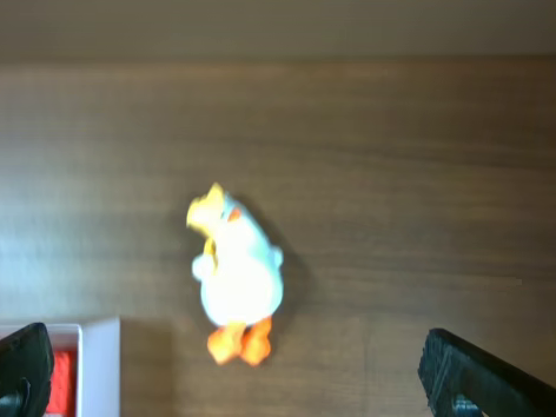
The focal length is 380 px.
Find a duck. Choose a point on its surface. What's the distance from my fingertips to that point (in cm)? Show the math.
Where the fingertips would meet: pixel (242, 344), depth ~ 9.5 cm
Duck: pixel (237, 264), depth ~ 33.8 cm
Ahead = object depth - fingertip depth = 33.8 - 9.5 = 24.3 cm
Right of the fingertips ~ -0.5 cm
Down from the fingertips ~ 1.9 cm
Total distance = sqrt(ahead**2 + right**2 + down**2) = sqrt(24.3**2 + (-0.5)**2 + 1.9**2) = 24.4 cm
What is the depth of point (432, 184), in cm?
41.4
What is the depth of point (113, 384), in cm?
36.1
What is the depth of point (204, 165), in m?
0.426
